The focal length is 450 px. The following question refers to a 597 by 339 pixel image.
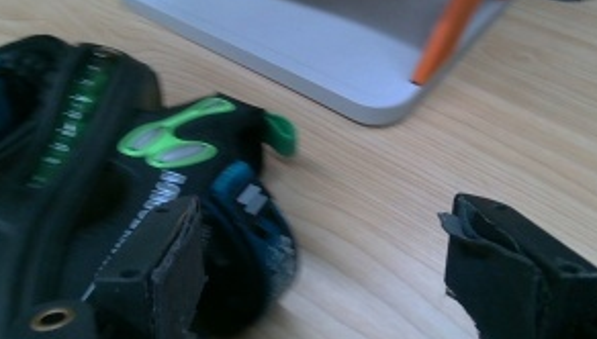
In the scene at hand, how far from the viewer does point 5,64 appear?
0.672 feet

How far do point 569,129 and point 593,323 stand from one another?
0.660 ft

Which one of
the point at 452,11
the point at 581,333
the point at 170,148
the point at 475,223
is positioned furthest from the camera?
the point at 452,11

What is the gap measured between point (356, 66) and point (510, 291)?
200 millimetres

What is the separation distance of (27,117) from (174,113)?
9.2 cm

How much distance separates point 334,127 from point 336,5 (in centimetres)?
10.4

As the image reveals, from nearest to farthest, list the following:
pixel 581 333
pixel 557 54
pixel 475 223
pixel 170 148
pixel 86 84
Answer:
pixel 581 333 → pixel 475 223 → pixel 170 148 → pixel 86 84 → pixel 557 54

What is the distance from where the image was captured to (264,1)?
310mm

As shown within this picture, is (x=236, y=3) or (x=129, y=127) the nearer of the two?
(x=129, y=127)

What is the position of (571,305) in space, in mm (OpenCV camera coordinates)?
(43, 21, 69)

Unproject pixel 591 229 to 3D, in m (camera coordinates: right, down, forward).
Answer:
(0.132, 0.027, 0.201)

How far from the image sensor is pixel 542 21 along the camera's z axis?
0.301m

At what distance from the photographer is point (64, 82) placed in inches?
7.26

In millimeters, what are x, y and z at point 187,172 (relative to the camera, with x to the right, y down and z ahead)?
(-39, 1, 154)

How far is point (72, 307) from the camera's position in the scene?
6.6 cm

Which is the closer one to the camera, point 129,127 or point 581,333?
point 581,333

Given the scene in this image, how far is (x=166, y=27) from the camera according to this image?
12.14 inches

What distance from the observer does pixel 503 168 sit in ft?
0.737

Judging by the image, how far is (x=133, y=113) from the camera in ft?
0.593

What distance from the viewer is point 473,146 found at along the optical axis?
23.4 centimetres

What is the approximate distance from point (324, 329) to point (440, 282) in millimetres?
54

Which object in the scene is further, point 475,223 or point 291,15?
point 291,15

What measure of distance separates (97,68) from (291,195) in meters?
0.103
